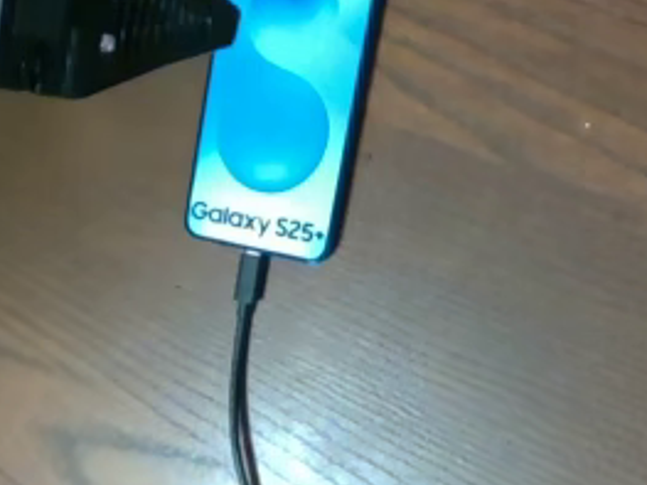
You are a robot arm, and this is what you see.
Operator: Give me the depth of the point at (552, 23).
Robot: About 0.342 meters.
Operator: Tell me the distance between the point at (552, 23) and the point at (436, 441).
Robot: About 0.184 meters.
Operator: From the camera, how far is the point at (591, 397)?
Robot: About 0.338 meters.
